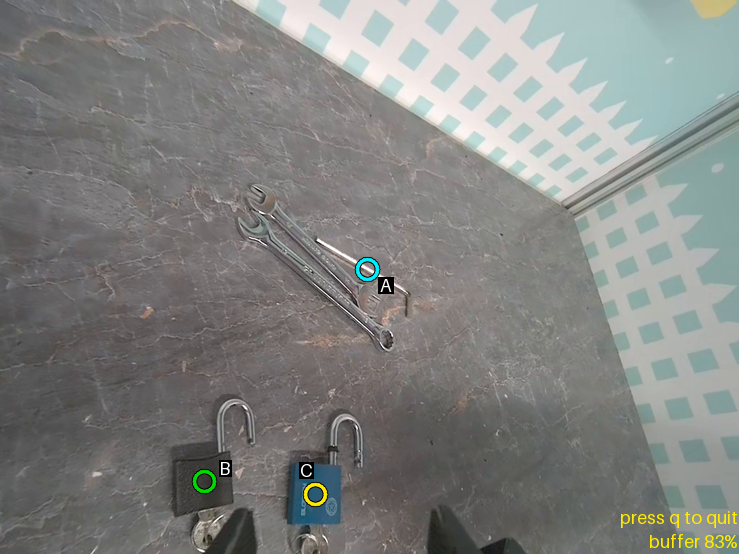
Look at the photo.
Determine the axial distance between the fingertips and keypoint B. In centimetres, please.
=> 8.9 centimetres
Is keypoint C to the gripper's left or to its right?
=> Left
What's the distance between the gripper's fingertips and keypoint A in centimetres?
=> 28.1 centimetres
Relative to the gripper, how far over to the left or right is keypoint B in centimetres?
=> 7.5 centimetres to the left
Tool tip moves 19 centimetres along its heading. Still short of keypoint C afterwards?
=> No
